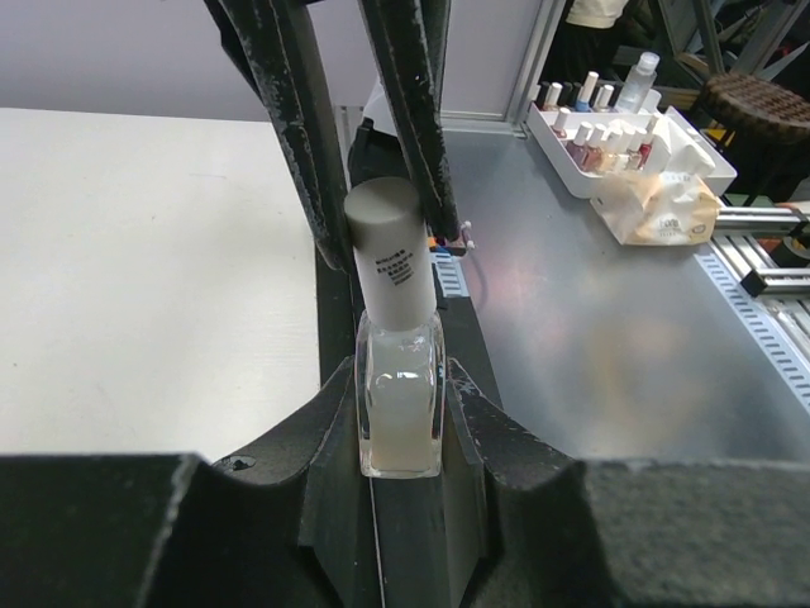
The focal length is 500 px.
- Which direction, right or left, would a robot push the small bottle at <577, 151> to get it to the white cap at <384, 212>?
= left
- would the white cap at <384, 212> travel farther from the camera or closer to it on its way to the small bottle?
= farther
- Suppose the fingers open to 27 mm. Is the white cap at <384, 212> narrow enough to slip between them?
= yes
